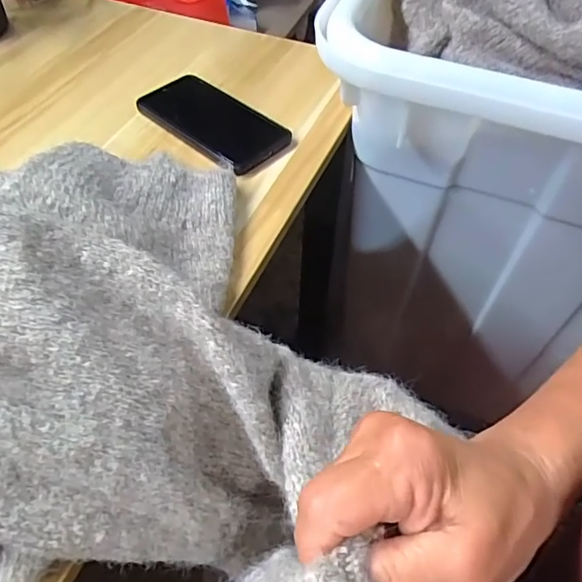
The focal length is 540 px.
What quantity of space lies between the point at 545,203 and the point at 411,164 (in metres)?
0.128

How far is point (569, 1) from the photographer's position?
43.5cm

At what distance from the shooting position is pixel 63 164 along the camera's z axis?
1.255 feet

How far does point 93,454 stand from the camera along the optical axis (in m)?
0.283

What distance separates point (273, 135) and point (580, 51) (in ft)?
0.875

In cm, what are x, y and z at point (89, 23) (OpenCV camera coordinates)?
(-24.7, -32.8, 63.7)

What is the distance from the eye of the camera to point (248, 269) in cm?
41.0

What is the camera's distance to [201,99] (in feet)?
1.750

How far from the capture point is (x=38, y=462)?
0.909ft

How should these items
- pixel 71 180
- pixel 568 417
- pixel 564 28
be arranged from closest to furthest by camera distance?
pixel 568 417 → pixel 71 180 → pixel 564 28

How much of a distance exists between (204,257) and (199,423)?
5.01 inches

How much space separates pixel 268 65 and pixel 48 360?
436 mm

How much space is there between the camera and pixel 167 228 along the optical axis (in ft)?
1.344

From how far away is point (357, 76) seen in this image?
0.423 m

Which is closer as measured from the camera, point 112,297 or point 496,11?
point 112,297

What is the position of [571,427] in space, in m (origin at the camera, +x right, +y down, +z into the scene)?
(0.123, 0.060, 0.242)

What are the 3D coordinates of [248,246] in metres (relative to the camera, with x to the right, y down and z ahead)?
(-0.034, -0.036, 0.429)

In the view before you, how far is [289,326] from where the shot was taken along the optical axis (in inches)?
50.08

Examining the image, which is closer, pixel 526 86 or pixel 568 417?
pixel 568 417

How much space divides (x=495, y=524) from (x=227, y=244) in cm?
27.5

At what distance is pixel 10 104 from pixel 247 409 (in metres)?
0.424

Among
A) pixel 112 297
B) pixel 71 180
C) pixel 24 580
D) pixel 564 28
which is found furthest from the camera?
pixel 564 28

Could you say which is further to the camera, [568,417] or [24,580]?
[24,580]
